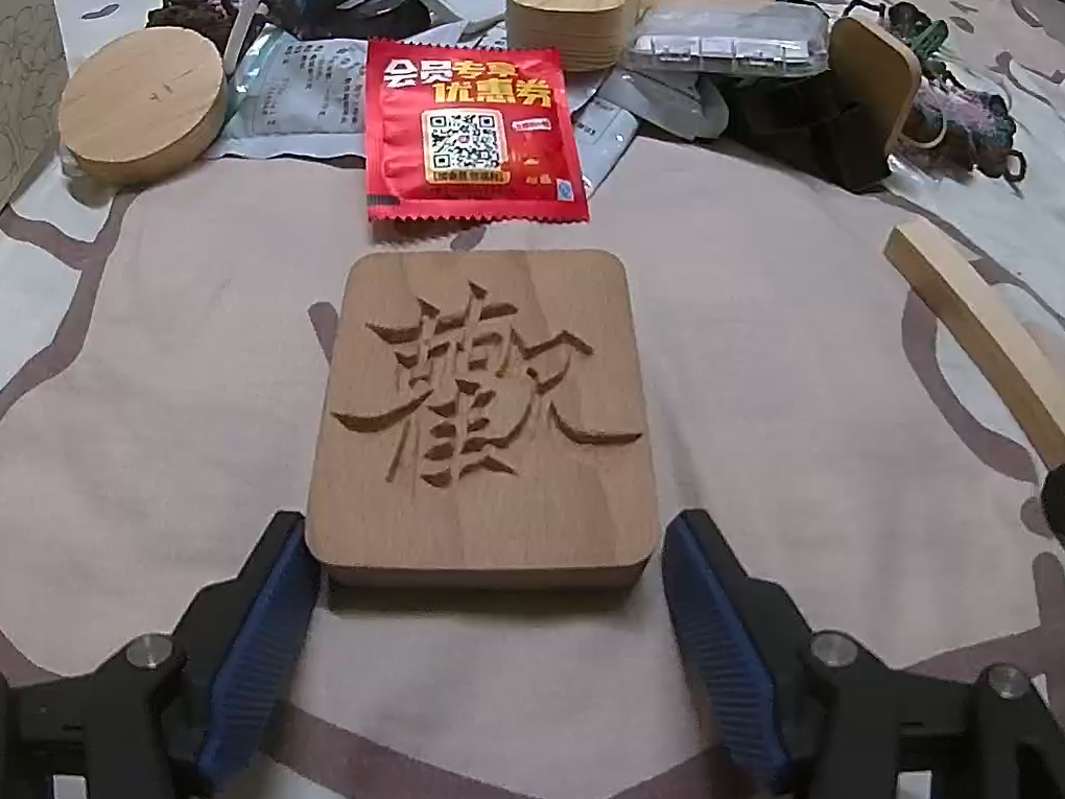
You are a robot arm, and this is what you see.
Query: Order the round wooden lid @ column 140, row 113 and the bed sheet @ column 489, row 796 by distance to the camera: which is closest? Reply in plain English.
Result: For the round wooden lid @ column 140, row 113 versus the bed sheet @ column 489, row 796, closer to the camera is the bed sheet.
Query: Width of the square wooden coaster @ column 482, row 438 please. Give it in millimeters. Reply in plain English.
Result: The square wooden coaster @ column 482, row 438 measures 62 mm across.
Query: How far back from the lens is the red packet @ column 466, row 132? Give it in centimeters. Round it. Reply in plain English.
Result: The distance between the lens and the red packet @ column 466, row 132 is 18 cm.
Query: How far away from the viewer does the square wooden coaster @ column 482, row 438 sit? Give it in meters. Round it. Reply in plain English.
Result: From the viewpoint of this photo, the square wooden coaster @ column 482, row 438 is 0.12 m away.
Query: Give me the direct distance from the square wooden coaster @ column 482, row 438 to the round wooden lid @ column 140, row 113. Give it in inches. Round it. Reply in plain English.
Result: The estimated distance from the round wooden lid @ column 140, row 113 to the square wooden coaster @ column 482, row 438 is 7 in.
